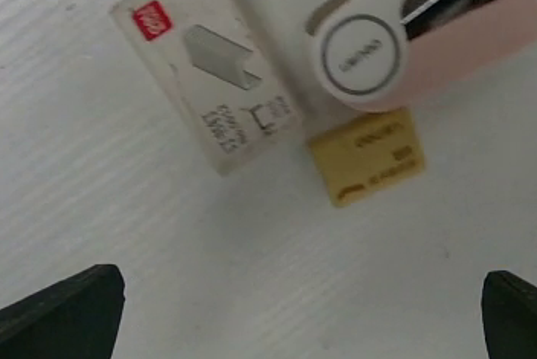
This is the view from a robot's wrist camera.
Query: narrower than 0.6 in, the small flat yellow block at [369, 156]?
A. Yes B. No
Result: B
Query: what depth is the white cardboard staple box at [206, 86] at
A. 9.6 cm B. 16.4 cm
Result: B
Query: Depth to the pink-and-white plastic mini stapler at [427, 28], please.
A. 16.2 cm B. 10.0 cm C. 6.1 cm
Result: A
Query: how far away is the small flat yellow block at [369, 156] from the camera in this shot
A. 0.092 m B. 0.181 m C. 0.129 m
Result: B
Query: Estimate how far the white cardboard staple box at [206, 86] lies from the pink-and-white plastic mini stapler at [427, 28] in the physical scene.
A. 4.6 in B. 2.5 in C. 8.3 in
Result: B
